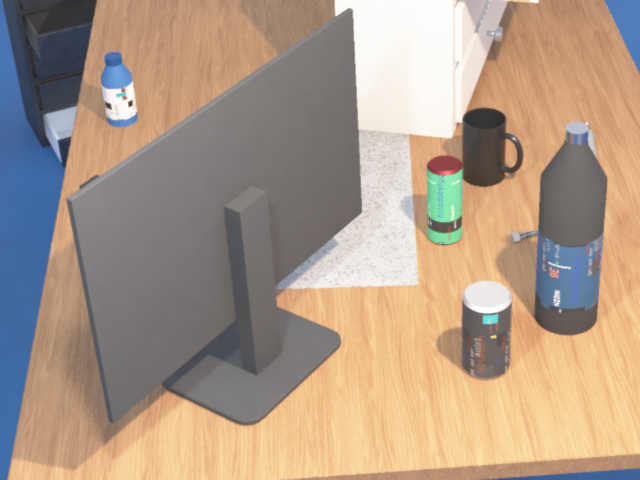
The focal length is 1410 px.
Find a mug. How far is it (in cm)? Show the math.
Position in the image: (486, 147)
Edges: (492, 108), (492, 185)
Apparent span = 185 − 108 = 77 px
Actual span ≈ 12.4 cm
Depth = focal length × actual span / apparent span = 1410 × 12.4 / 77 = 227.1 cm
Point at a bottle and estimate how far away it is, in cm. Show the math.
Position in the image: (570, 236)
Edges: (538, 227), (603, 230)
Apparent span = √((603 − 538)² + (230 − 227)²) = 65 px
Actual span ≈ 8.7 cm
Depth = focal length × actual span / apparent span = 1410 × 8.7 / 65 = 188.7 cm
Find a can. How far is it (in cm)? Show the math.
Position in the image: (486, 329)
Edges: (485, 378), (487, 281)
Apparent span = √((487 − 485)² + (378 − 281)²) = 97 px
Actual span ≈ 13.3 cm
Depth = focal length × actual span / apparent span = 1410 × 13.3 / 97 = 193.3 cm
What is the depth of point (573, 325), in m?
1.954
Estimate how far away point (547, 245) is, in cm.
189.5
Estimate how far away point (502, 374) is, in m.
1.899
